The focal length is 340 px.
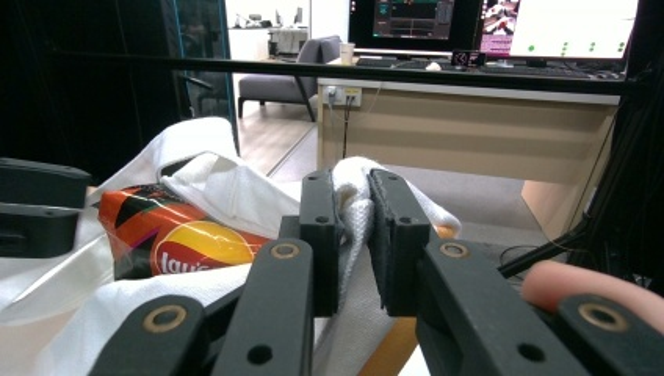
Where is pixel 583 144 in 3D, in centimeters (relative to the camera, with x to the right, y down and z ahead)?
(106.0, -18.3, 141.2)

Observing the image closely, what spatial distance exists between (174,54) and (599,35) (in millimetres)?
1851

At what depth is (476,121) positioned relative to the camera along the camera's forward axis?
4.741ft

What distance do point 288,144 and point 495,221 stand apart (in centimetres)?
167.4

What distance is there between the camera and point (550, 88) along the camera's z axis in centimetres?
100.9

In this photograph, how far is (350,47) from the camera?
5.225 feet

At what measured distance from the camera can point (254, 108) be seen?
386.7 centimetres

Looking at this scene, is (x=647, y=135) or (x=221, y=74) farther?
(x=221, y=74)

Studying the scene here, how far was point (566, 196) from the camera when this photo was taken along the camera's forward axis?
157.6cm

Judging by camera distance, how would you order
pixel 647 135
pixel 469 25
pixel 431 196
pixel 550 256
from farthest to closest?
pixel 431 196 → pixel 469 25 → pixel 550 256 → pixel 647 135

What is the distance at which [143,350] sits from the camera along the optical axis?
52mm

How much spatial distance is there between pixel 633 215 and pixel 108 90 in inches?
75.07

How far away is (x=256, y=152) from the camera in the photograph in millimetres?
2670

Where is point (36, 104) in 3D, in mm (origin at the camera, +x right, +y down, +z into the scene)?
(-1128, -325, 1297)

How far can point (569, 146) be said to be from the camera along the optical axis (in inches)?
56.09

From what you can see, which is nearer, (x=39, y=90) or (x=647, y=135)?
(x=647, y=135)

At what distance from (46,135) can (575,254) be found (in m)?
2.07
